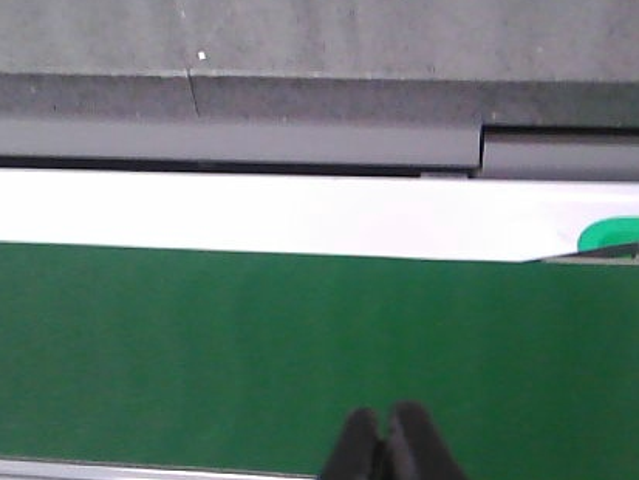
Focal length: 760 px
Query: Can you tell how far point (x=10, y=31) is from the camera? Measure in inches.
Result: About 25.8in from the camera.
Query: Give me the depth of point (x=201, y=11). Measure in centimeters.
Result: Approximately 66.9cm.
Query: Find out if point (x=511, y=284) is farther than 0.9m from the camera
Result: No.
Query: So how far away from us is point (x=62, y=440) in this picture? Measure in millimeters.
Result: Maybe 357mm.
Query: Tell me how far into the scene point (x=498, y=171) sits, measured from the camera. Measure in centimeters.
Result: It's about 60.9cm away.
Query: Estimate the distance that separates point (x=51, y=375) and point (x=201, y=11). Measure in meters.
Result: It comes to 0.385m.
